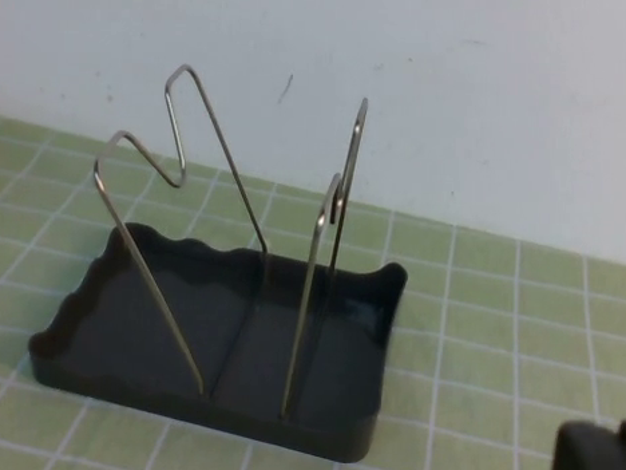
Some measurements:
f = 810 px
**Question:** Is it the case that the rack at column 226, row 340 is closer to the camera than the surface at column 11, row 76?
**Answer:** yes

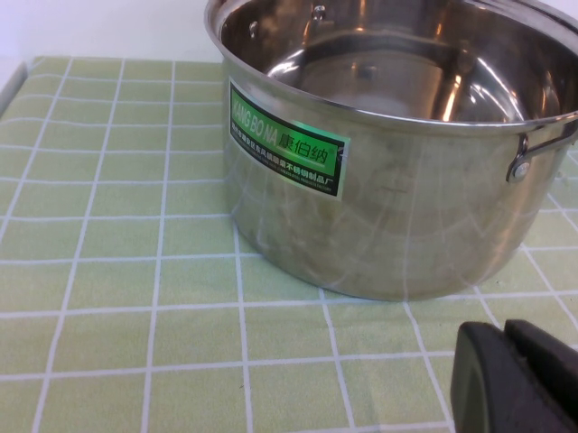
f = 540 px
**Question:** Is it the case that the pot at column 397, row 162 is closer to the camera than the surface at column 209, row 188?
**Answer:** yes

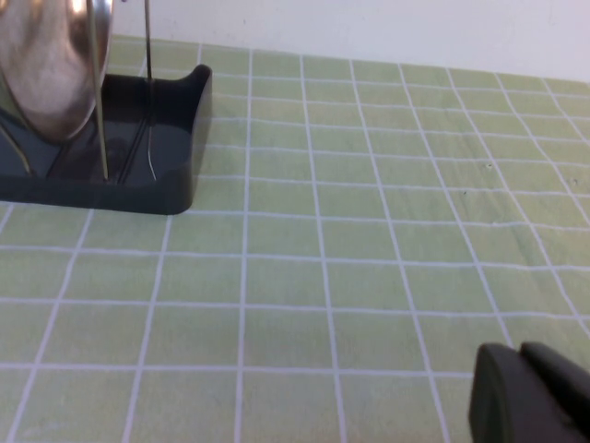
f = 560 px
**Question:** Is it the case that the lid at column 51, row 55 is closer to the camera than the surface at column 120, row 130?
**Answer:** yes

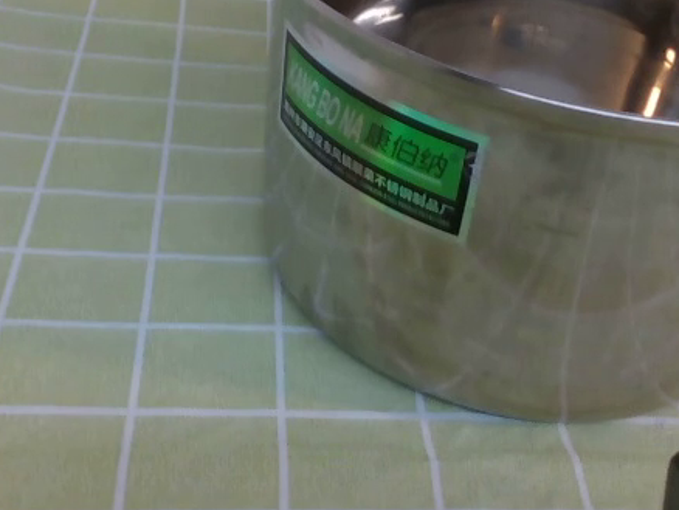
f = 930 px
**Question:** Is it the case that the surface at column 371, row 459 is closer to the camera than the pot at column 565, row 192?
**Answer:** no

